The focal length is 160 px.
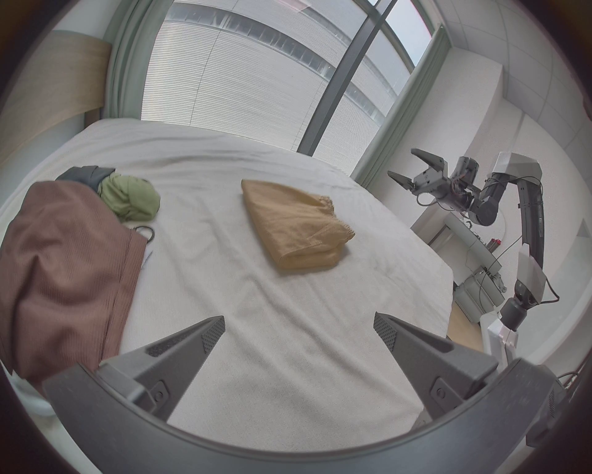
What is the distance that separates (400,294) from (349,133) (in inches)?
64.95

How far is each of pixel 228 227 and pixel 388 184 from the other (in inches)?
84.27

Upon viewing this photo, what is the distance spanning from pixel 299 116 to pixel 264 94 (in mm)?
369

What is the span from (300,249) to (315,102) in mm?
1503

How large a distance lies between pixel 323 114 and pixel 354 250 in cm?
136.0

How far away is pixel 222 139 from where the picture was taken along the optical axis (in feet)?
2.365

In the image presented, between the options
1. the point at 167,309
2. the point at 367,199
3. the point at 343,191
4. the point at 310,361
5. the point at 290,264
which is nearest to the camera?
the point at 167,309

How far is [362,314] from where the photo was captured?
0.264 m

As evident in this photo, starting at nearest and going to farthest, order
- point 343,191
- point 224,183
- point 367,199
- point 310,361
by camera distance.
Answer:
point 310,361, point 224,183, point 343,191, point 367,199

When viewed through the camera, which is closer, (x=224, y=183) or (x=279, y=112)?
(x=224, y=183)

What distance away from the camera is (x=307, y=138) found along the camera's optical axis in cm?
134.5

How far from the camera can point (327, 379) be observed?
0.159 meters

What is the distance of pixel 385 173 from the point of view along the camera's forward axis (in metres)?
1.822

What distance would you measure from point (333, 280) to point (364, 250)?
0.637 feet

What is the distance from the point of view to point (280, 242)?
0.883 ft

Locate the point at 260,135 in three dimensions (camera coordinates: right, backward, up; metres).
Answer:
(-0.293, -1.162, 0.837)

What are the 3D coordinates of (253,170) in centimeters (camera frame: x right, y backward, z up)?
(-14.9, -53.4, 24.0)

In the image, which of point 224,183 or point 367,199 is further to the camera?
point 367,199

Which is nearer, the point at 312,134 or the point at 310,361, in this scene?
the point at 310,361

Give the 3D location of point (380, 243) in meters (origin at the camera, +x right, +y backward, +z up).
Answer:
(0.304, -0.532, -0.019)

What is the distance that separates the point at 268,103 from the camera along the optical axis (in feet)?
3.293

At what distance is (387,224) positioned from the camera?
769 millimetres

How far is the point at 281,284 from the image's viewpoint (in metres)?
0.250
